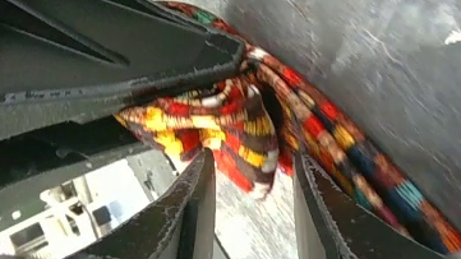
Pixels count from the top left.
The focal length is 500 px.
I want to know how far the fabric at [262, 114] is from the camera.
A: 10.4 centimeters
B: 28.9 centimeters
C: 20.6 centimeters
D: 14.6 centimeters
D

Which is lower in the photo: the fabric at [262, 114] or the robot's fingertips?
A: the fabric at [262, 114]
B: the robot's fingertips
B

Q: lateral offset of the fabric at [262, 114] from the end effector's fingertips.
Right: 0.2 centimeters

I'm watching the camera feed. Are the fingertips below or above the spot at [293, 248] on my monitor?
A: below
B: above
B

